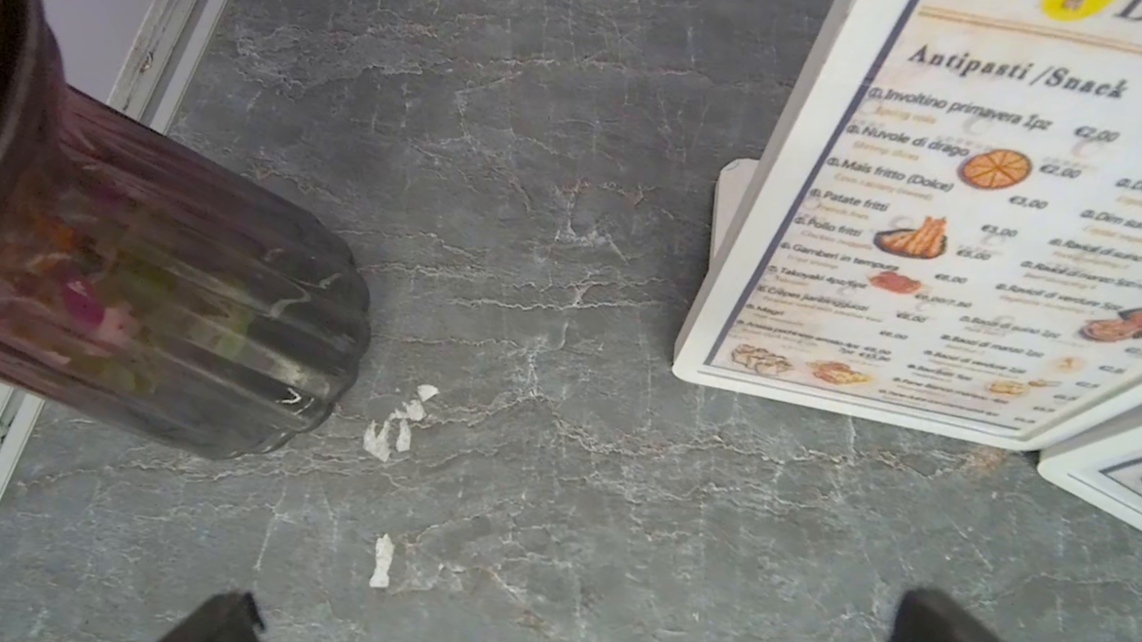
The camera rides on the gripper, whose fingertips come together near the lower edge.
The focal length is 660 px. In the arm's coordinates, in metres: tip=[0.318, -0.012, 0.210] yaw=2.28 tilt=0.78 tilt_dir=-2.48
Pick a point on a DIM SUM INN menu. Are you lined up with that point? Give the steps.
DIM SUM INN menu: at (1122, 137)
Going straight down, the gripper lands at: (538, 536)
Offset right in the picture ≈ 0.135 m
Offset up in the picture ≈ 0.093 m
Picture right, in the arm's axes = (cos(yaw), sin(yaw)) = (cos(2.28), sin(2.28)) = (-0.651, 0.759)
Picture up, in the arm's axes = (-sin(yaw), cos(yaw)) = (-0.759, -0.651)
Move = offset right × picture right + offset up × picture up = 0.135 × (-0.651, 0.759) + 0.093 × (-0.759, -0.651) = (-0.158, 0.042) m
New position = tip + move = (0.318, -0.012) + (-0.158, 0.042) = (0.160, 0.030) m
Length of the move = √((-0.158)² + 0.042²) = 0.163 m
Lined up (within 0.02 m)? 0.163 ≥ 0.02, so no
